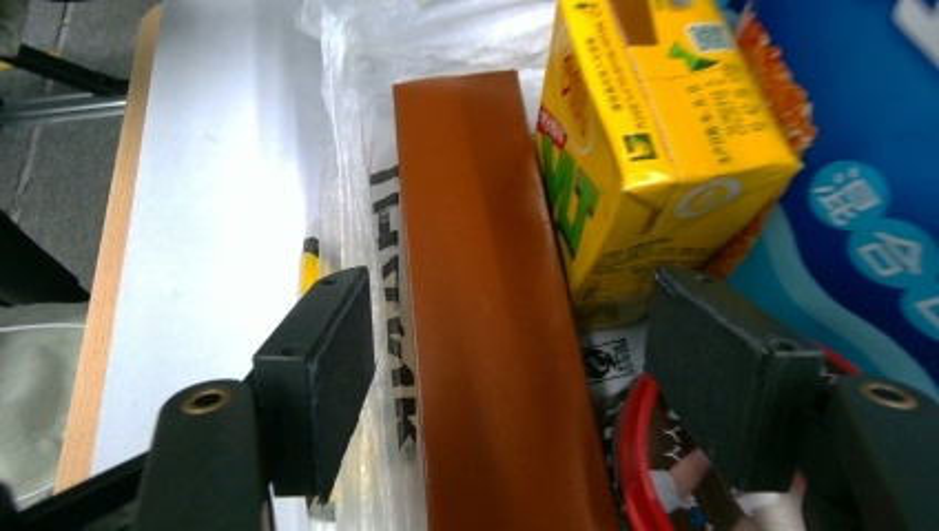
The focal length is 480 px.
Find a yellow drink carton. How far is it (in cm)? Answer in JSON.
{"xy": [652, 122], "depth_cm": 10.7}
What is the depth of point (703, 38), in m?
0.116
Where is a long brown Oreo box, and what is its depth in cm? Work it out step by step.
Position in the image: (488, 310)
Opposite edges: (414, 313), (568, 299)
Apparent size = sqrt((568 - 414)^2 + (313 - 299)^2) = 155 px
True size: about 4.6 cm
Distance = focal length * true size / apparent size = 480 * 4.6 / 155 = 14.2 cm
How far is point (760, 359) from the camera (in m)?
0.064
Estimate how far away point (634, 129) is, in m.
0.106
